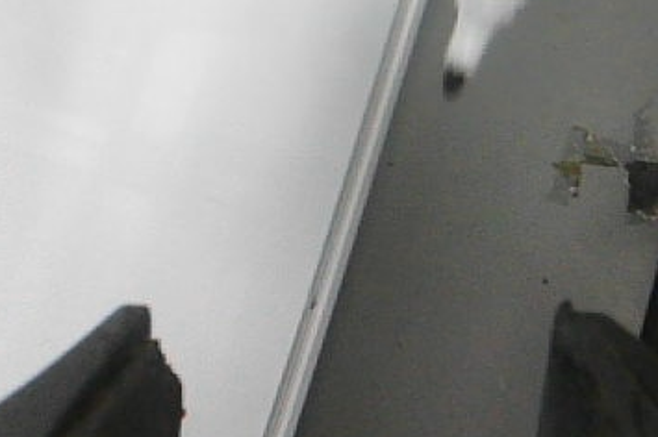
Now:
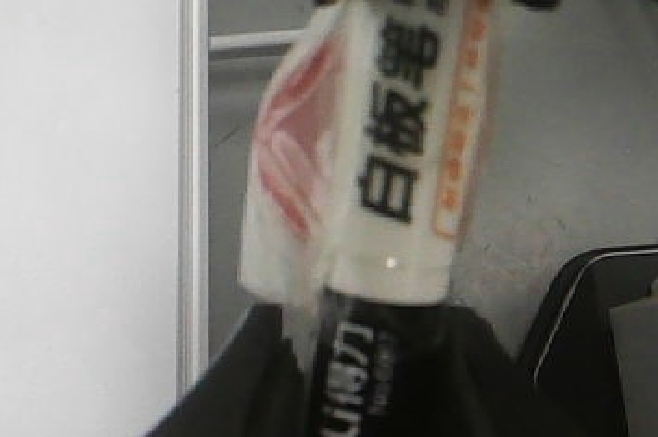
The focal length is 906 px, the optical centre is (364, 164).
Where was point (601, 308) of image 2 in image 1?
out of view
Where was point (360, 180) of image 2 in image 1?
moved
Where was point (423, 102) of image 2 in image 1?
moved
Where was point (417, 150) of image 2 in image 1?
moved
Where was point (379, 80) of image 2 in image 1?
moved
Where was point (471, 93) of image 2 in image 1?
moved
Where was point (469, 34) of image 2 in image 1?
moved
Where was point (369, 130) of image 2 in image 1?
moved
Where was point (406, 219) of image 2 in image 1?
moved
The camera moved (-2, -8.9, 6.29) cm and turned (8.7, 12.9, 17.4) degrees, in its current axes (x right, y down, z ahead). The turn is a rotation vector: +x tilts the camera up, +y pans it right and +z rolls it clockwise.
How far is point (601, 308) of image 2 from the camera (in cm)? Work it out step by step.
Match in image 1: out of view, so can't triangulate
Estimated depth ≈ 93.9 cm
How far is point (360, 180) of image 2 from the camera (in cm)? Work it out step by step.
Match in image 1: it moved, so can't triangulate
Estimated depth ≈ 10.1 cm
